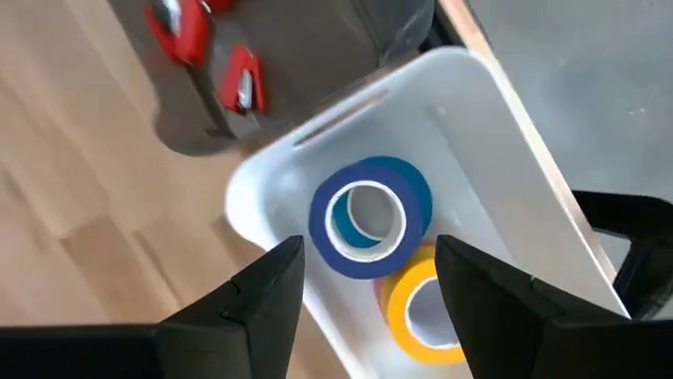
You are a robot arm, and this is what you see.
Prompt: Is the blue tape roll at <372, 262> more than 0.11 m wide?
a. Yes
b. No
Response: b

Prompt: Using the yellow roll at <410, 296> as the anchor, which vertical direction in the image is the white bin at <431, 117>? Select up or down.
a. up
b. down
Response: a

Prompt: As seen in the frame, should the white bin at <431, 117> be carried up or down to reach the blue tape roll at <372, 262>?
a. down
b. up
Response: a

